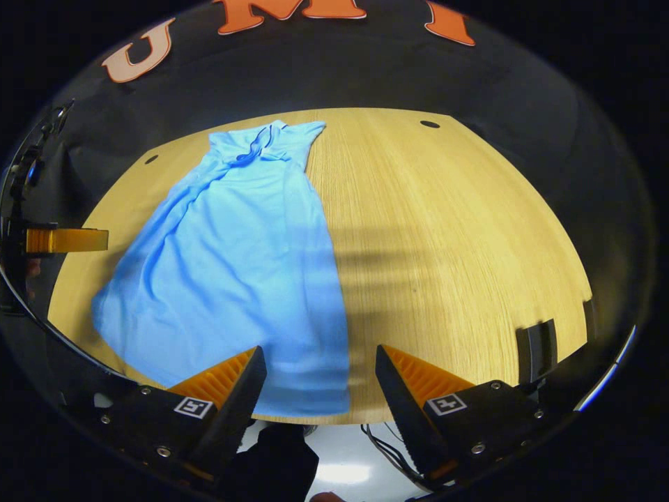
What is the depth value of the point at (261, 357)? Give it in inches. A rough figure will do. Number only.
5
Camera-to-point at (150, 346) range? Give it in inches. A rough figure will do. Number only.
6
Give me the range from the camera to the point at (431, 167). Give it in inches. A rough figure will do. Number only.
13
